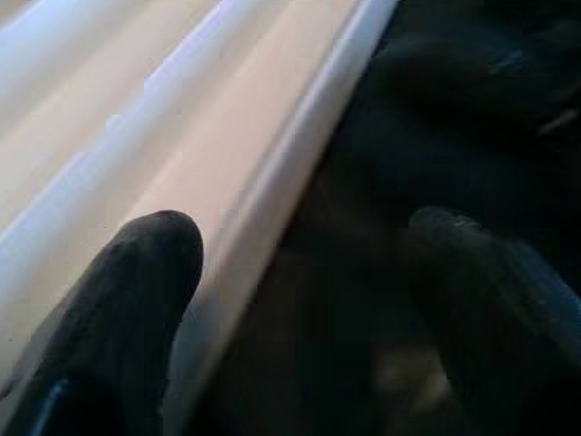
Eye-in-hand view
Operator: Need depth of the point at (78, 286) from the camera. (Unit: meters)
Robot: Somewhere near 0.069 m.
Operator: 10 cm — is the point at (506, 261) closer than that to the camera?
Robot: yes
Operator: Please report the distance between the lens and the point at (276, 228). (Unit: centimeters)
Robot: Looks like 13.1 cm.
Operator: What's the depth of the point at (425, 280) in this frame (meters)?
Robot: About 0.090 m from the camera.
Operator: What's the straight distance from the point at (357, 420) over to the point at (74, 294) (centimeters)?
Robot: Somewhere around 6.8 cm.
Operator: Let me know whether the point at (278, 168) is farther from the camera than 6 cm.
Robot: yes
